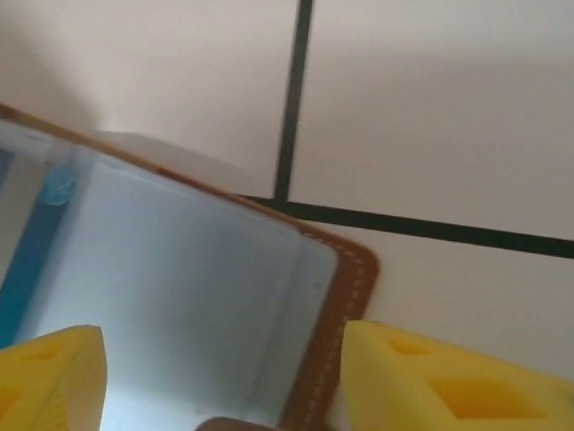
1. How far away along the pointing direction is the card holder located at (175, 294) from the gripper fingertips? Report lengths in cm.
2.9 cm
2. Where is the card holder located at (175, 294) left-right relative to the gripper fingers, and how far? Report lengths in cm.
1.1 cm to the left
